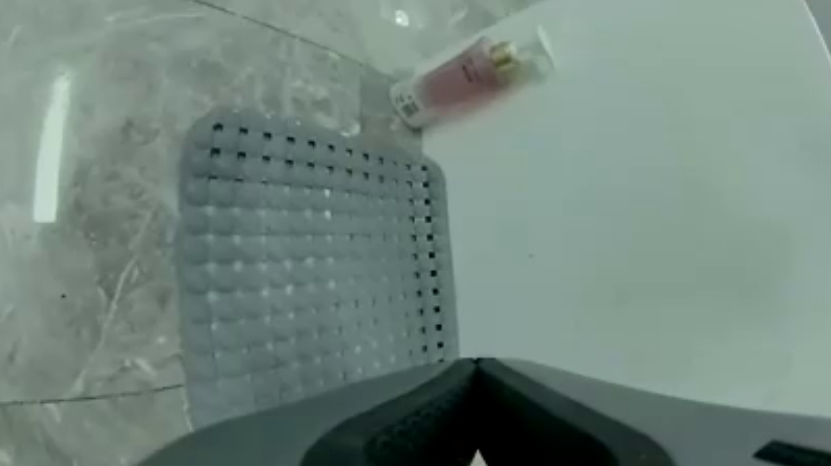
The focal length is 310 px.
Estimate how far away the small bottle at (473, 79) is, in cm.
42.9
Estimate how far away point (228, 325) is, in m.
0.25
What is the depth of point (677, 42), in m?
0.30
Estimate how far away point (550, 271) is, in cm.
39.1
